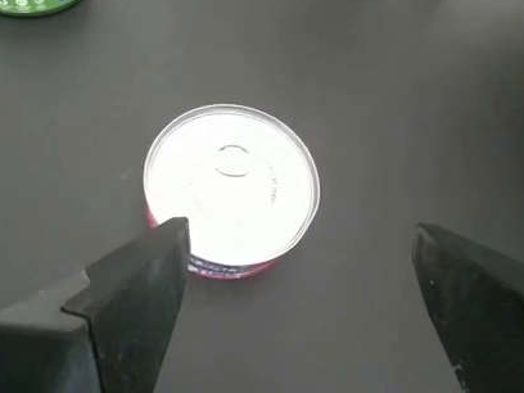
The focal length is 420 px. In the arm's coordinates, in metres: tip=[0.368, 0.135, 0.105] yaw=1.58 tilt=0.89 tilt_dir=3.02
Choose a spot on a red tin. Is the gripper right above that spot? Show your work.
Red tin: pixel (230, 193)
Spot straight below the gripper: (252, 315)
Offset right in the image ≈ -0.016 m
Offset up in the image ≈ 0.050 m
Image right, in the arm's axes = (cos(yaw), sin(yaw)) = (cos(1.58), sin(1.58)) = (-0.009, 1.000)
Image up, in the arm's axes = (-sin(yaw), cos(yaw)) = (-1.000, -0.009)
Move = offset right × image right + offset up × image up = -0.016 × (-0.009, 1.000) + 0.050 × (-1.000, -0.009) = (-0.050, -0.016) m
New position = tip + move = (0.368, 0.135) + (-0.050, -0.016) = (0.318, 0.119) m
Length of the move = √((-0.050)² + (-0.016)²) = 0.052 m
Lined up (within 0.02 m)? 0.052 ≥ 0.02, so no
